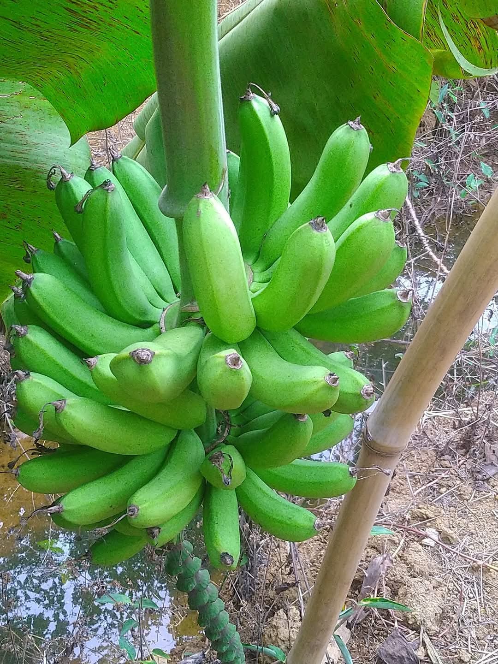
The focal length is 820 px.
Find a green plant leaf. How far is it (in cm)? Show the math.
Pixel: (382, 603)
Edge pixels: (359, 601), (411, 609)
Size in pixels = sqrt((411 - 359)**2 + (609 - 601)**2) = 53 px
Physical size ~ 7.1 cm
Distance from the camera = focal length * physical size / size in pixels = 820 * 7.1 / 53 = 109.8 cm
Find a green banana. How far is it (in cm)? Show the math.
Pixel: (260, 172)
Edge pixels: (251, 262), (265, 96)
Size in pixels = sqrt((265 - 251)**2 + (262 - 96)**2) = 167 px
Physical size ~ 14.4 cm
Distance from the camera = focal length * physical size / size in pixels = 820 * 14.4 / 167 = 70.7 cm
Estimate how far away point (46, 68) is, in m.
0.900
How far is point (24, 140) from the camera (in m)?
0.978
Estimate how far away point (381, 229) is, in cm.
62.9
